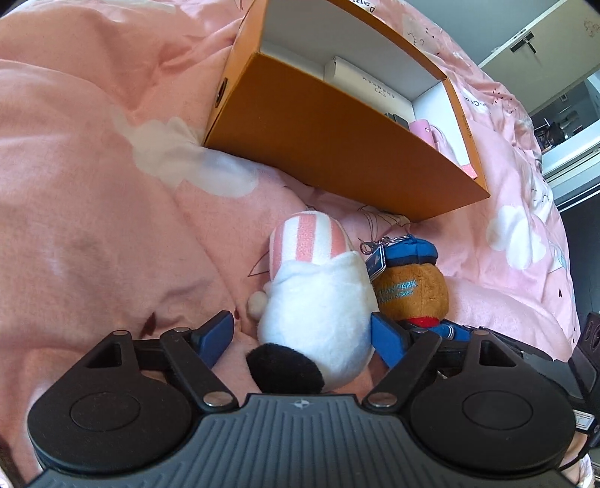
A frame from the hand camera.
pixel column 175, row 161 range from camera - 19.0 centimeters
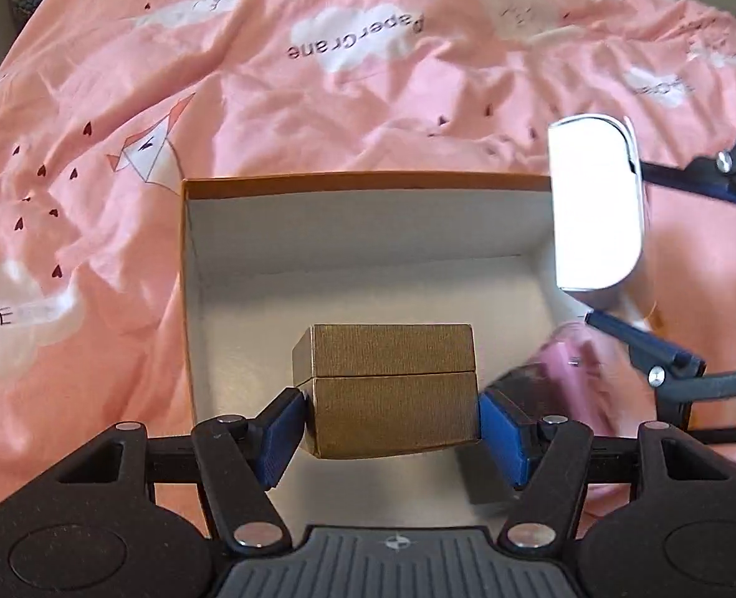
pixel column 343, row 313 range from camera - 34.9 centimeters
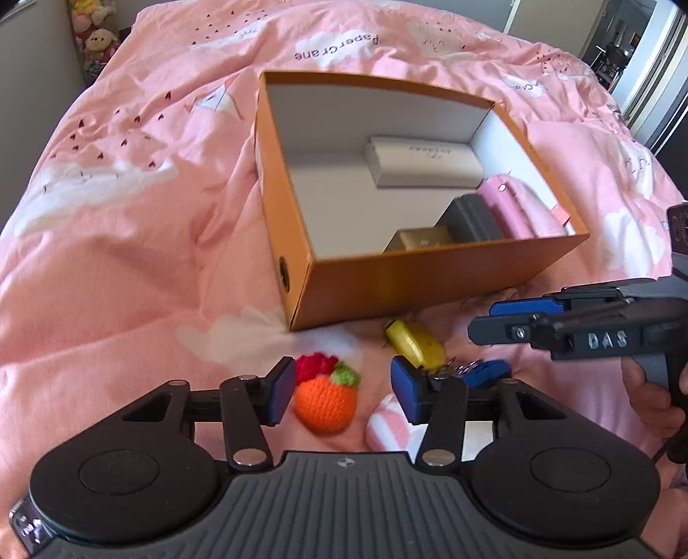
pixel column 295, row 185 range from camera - 32.9 centimeters
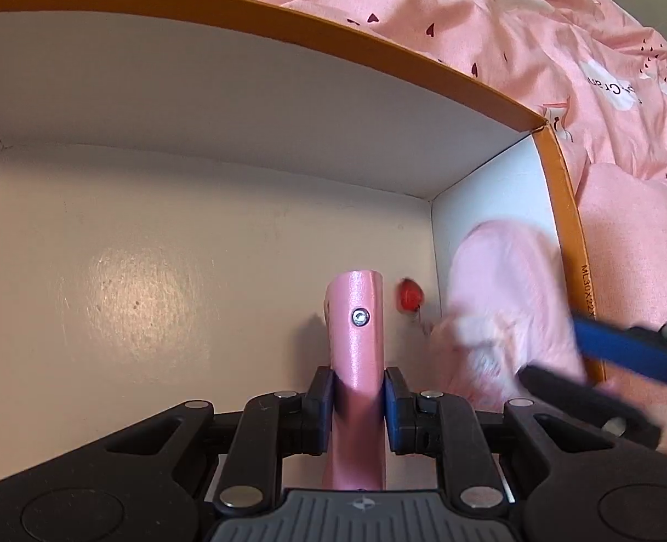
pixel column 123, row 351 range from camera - 17.7 centimeters
